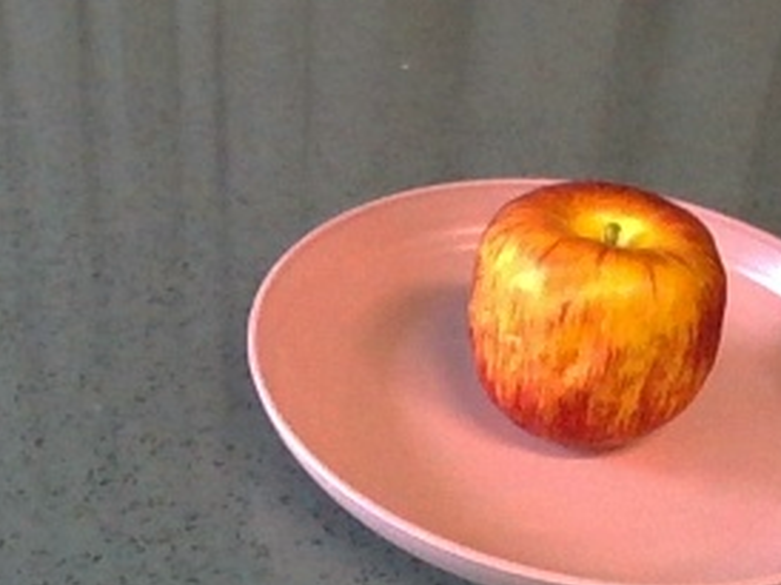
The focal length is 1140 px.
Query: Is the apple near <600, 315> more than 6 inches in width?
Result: no
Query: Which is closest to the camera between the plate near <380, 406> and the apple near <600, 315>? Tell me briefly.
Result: The apple, it seems.
